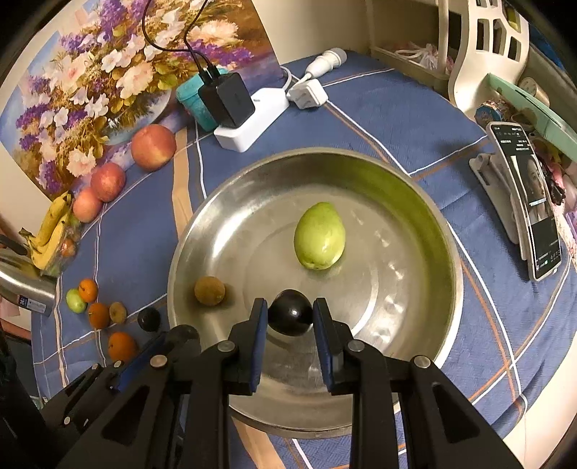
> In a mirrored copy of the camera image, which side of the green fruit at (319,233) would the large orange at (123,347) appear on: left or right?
Right
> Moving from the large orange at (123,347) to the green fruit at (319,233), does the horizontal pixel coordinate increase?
Yes
